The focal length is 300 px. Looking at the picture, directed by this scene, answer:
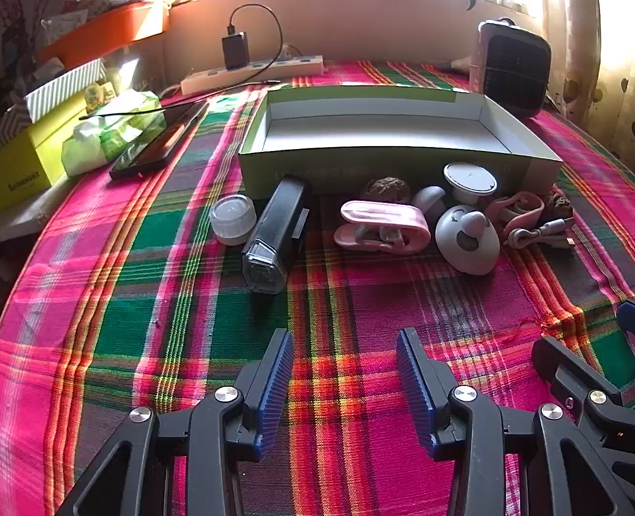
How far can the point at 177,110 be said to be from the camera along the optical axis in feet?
1.090

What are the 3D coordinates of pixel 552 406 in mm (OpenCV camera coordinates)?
(66, 43, 57)

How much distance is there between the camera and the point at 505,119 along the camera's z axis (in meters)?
0.234

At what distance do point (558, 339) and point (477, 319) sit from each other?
49mm

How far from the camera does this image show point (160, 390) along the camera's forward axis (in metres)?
0.114

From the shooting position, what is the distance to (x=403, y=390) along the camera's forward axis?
10.9 cm

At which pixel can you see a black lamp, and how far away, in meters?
(277, 233), 0.139 meters

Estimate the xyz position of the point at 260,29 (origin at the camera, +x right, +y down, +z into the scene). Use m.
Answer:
(-0.133, -0.484, 0.495)

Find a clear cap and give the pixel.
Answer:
(231, 218)

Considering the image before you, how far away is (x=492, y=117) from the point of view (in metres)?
0.256

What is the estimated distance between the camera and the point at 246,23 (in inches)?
18.93

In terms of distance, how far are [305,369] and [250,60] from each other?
651 millimetres

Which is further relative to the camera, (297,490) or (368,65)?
(368,65)

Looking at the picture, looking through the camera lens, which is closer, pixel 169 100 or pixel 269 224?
pixel 269 224

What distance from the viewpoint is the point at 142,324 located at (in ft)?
0.453

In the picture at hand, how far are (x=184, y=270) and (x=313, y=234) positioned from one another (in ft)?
0.258

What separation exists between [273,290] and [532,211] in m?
0.165

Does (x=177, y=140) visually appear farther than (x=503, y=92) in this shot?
No

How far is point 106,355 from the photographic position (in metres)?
0.125
